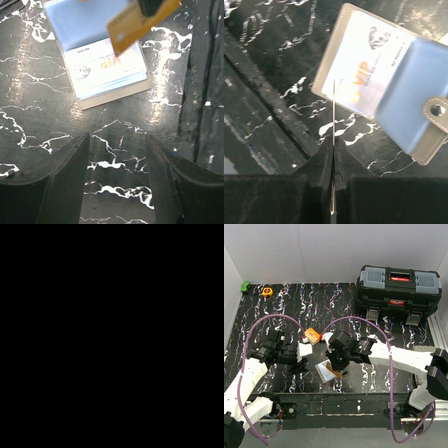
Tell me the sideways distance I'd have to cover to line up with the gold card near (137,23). Right 1.8 cm
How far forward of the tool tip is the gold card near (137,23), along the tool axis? 8.9 cm
